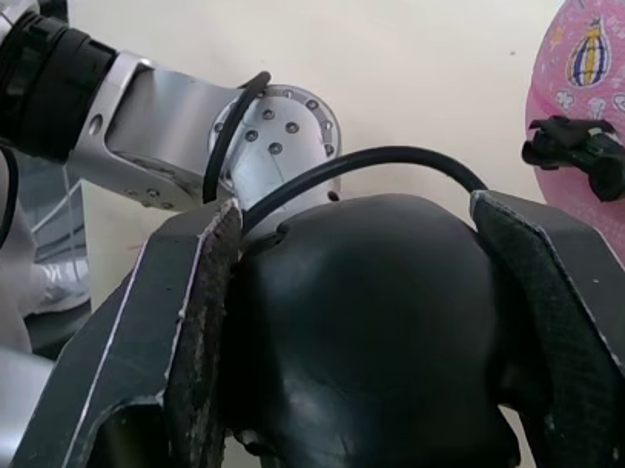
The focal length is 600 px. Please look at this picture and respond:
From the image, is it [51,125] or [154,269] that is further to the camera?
[51,125]

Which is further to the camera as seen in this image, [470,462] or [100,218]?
[100,218]

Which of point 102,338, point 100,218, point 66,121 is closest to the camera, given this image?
point 102,338

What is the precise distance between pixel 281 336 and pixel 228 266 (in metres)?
0.018

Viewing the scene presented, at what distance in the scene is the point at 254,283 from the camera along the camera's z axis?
84 mm

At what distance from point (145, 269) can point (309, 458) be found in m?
0.029

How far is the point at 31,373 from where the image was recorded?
0.411 meters

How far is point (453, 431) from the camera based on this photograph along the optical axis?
69 mm

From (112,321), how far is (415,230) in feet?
0.135

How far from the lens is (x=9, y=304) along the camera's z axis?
96.2 cm

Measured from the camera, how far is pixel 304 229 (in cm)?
8.7

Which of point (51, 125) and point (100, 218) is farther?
point (100, 218)

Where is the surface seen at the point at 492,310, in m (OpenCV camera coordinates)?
(0.022, 0.009, 0.076)

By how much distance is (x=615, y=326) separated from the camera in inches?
2.53

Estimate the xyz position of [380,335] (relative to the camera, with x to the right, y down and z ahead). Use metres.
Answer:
(0.008, 0.012, 0.073)

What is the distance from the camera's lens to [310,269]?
7.9 cm

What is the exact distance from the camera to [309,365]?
7.3 centimetres

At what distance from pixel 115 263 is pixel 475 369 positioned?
0.965ft

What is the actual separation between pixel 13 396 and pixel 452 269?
1.276 feet

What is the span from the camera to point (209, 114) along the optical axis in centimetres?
26.2

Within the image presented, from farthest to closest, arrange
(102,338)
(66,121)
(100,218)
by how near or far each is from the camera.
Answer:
(100,218)
(66,121)
(102,338)

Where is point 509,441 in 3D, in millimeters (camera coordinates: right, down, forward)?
(23, 24, 72)

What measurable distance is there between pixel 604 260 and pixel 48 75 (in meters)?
0.232
